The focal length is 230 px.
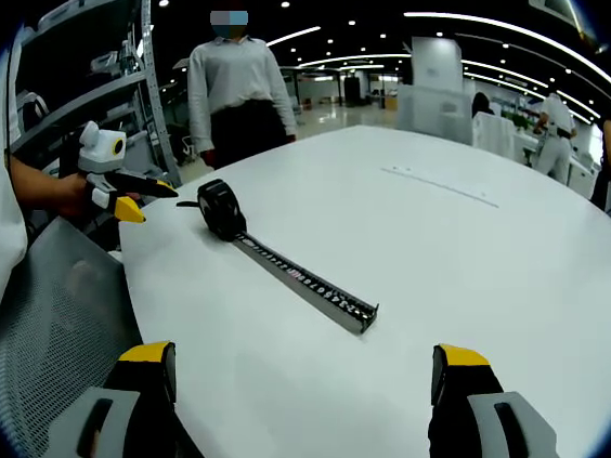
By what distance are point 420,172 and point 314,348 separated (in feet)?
1.407

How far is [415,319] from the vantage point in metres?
0.186

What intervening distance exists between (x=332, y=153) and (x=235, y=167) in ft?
1.052

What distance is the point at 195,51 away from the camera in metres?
0.774

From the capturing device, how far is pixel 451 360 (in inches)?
3.12

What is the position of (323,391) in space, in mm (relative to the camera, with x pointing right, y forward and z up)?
(14, 146, -127)

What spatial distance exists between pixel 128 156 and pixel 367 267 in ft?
4.884

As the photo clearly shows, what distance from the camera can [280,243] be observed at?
32.7 centimetres

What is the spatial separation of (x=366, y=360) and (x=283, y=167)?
1.800 feet

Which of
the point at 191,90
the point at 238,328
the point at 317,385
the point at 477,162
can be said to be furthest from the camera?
the point at 191,90

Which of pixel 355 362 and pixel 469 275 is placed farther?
pixel 469 275

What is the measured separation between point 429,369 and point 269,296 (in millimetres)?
178

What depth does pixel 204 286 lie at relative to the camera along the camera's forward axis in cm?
27.4

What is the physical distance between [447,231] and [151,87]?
1284 millimetres

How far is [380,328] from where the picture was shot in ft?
0.611

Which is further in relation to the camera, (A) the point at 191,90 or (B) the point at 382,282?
(A) the point at 191,90

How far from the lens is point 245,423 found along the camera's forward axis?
12.5cm

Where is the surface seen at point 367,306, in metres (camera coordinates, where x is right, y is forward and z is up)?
(0.059, 0.202, -0.073)

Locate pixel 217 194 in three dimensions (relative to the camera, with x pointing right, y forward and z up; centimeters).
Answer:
(-13.7, 33.5, 5.4)

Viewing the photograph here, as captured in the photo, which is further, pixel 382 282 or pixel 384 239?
pixel 384 239

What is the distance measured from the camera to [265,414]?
13.3 cm

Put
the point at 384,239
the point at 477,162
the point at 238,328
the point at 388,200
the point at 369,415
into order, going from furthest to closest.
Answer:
the point at 477,162 > the point at 388,200 > the point at 384,239 > the point at 238,328 > the point at 369,415

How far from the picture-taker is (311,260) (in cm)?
28.2
